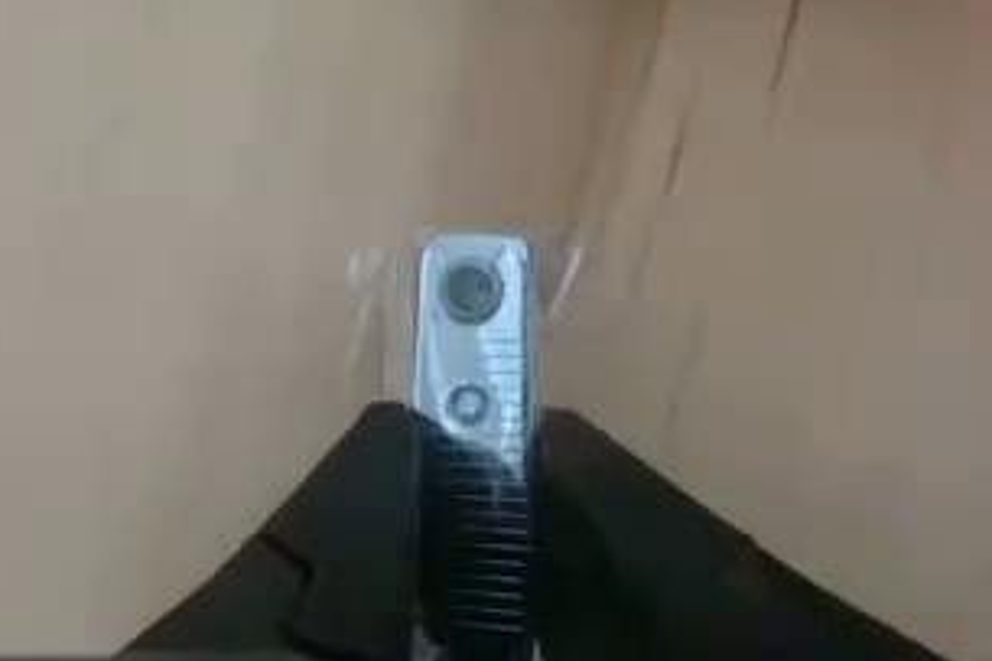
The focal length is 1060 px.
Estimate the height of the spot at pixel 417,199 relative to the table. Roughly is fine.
roughly 0 centimetres
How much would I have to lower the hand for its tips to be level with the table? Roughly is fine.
roughly 2 centimetres
